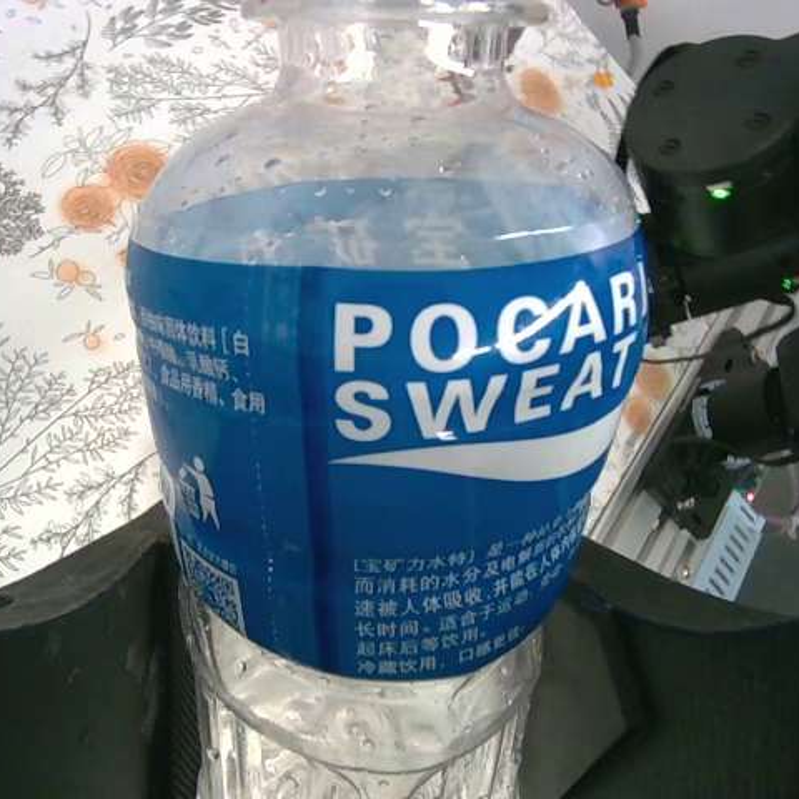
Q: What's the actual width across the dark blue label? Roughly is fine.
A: 5 cm
